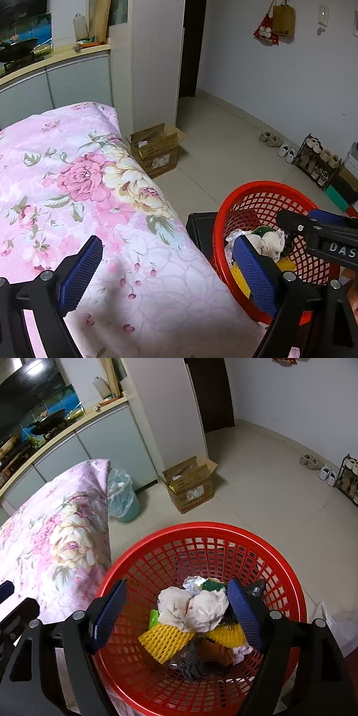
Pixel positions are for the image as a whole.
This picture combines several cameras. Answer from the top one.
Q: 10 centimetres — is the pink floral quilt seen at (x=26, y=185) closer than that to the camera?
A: nope
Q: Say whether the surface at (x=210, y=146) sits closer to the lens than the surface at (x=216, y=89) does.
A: yep
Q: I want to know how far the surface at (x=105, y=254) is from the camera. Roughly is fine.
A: roughly 14 centimetres
